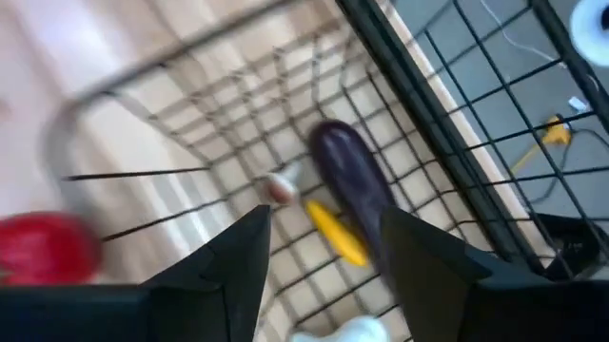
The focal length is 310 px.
To line up with the red tomato near [49, 246], the gripper should sidestep left.
The answer for where the purple eggplant is vertically in the image relative to the red tomato near [49, 246] is up.
From the camera's view, the hand is located, with respect to the purple eggplant, on the left.
